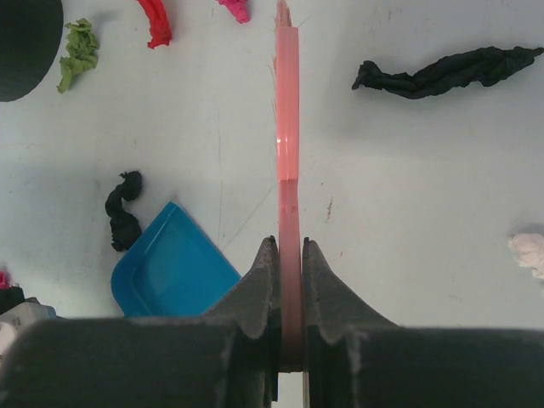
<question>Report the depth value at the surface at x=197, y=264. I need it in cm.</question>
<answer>38.0 centimeters</answer>
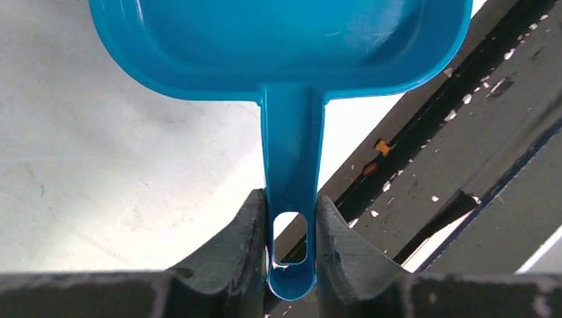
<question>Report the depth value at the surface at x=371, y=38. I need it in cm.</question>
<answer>13.5 centimeters</answer>
